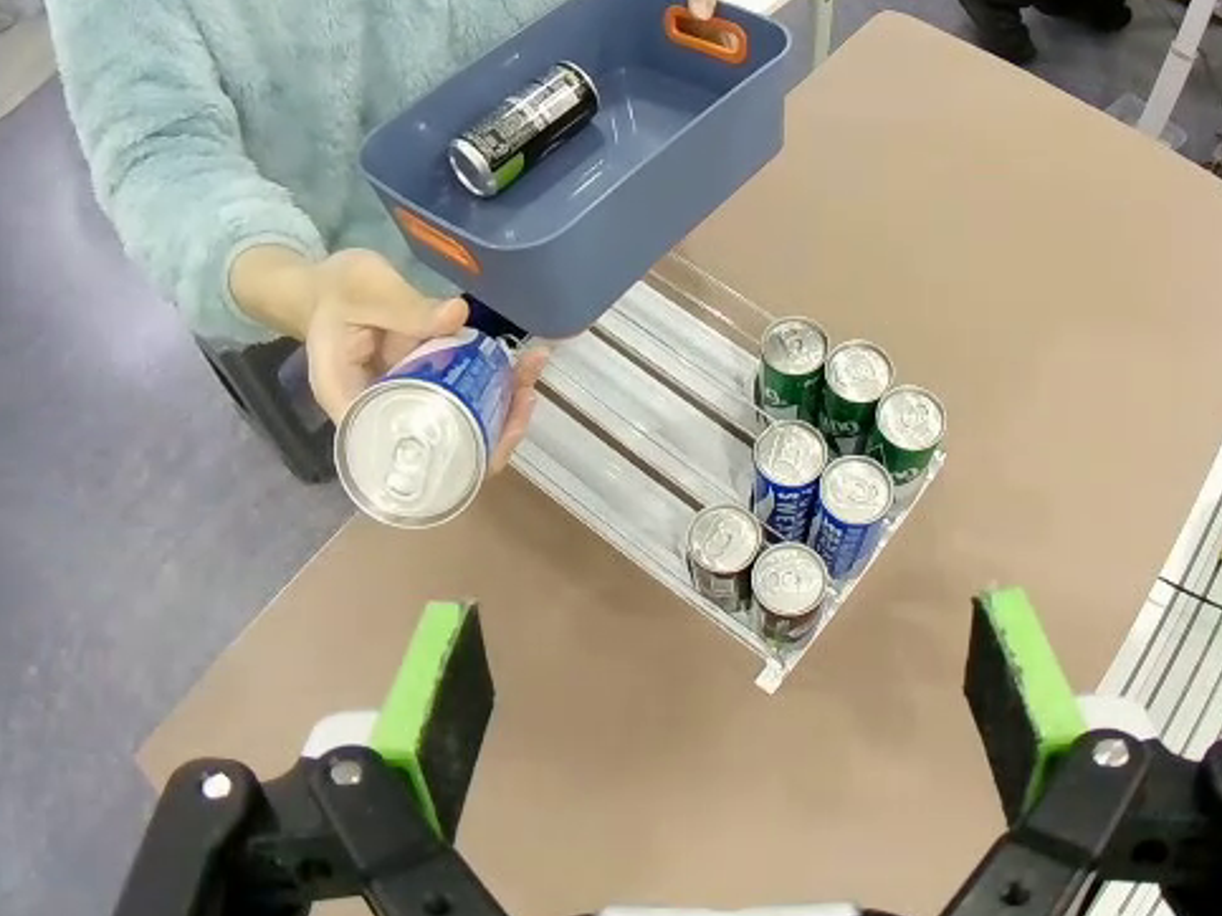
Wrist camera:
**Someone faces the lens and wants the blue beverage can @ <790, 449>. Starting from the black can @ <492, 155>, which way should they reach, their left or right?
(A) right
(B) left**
B

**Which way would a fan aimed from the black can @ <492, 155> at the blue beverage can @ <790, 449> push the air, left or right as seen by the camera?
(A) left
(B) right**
B

